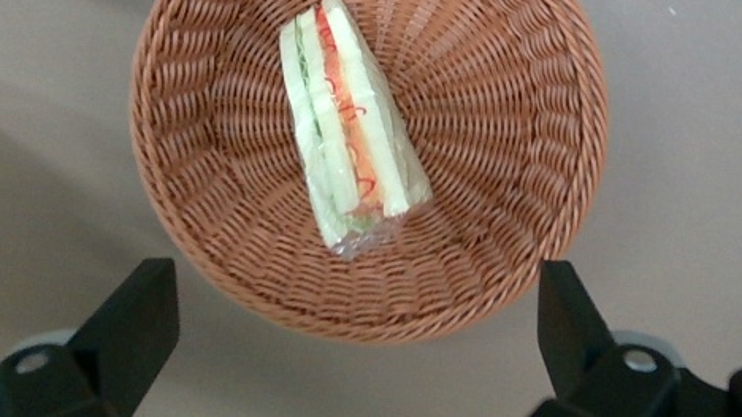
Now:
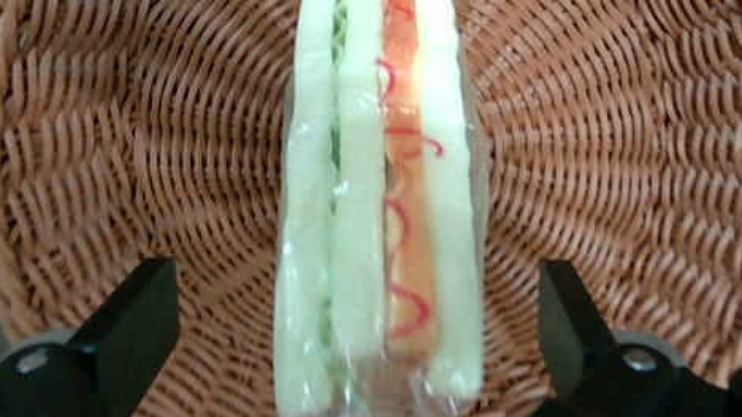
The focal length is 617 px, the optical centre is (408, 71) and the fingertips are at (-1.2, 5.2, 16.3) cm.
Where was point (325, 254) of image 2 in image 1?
[325, 176]
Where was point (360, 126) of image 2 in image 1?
[326, 113]
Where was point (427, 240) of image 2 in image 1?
[367, 154]
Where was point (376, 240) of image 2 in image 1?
[346, 163]
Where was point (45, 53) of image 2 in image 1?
[167, 100]
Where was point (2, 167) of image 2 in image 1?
[161, 166]
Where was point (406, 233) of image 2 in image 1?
[357, 155]
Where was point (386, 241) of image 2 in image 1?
[352, 162]
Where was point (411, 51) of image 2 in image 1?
[338, 67]
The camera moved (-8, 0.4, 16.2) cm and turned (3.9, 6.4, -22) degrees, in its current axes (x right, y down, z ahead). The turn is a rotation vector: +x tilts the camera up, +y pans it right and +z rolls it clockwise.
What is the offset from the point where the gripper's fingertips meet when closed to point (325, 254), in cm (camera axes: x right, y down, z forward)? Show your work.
Match in image 1: (325, 176)
Lens distortion: small
With the camera's turn undone = (325, 176) rotated by (-3.9, -6.4, 22) degrees = (211, 168)
Disparity in x = 211 - 325 = -114 px
Pixels from centre = 211 - 408 = -197 px
Depth = (focal length × move right - pixels from centre × move ahead) / disparity = (617 × (-8) - (-197) × 16.2) / (-114) = (-4936 - (-3191.4)) / (-114) = -1744.6 / (-114) = 15.3 cm
Right of the camera = (x - centre x) × depth / focal length = (325 - 408) × 15.3 / 617 = -2.1 cm
Down from the camera = (y - centre y) × depth / focal length = (254 - 71) × 15.3 / 617 = 4.5 cm
Offset = (right, down, depth) - fingertips = (-2.1, 4.5, 15.3) - (-1.2, 5.2, 16.3) = (-0.9, -0.7, -1.0) cm
If I closed now, would that point be between the fingertips? yes
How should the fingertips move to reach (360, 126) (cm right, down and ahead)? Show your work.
Match in image 1: (326, 113)
Lens distortion: small
With the camera's turn undone = (326, 113) rotated by (-3.9, -6.4, 22) degrees = (237, 108)
Disparity in x = 237 - 360 = -123 px
Pixels from centre = 237 - 408 = -171 px
Depth = (focal length × move right - pixels from centre × move ahead) / disparity = (617 × (-8) - (-171) × 16.2) / (-123) = (-4936 - (-2770.2)) / (-123) = -2165.8 / (-123) = 17.6 cm
Right of the camera = (x - centre x) × depth / focal length = (360 - 408) × 17.6 / 617 = -1.4 cm
Down from the camera = (y - centre y) × depth / focal length = (126 - 71) × 17.6 / 617 = 1.6 cm
Offset = (right, down, depth) - fingertips = (-1.4, 1.6, 17.6) - (-1.2, 5.2, 16.3) = (-0.2, -3.6, 1.3) cm
If I closed now, would that point be between the fingertips? no
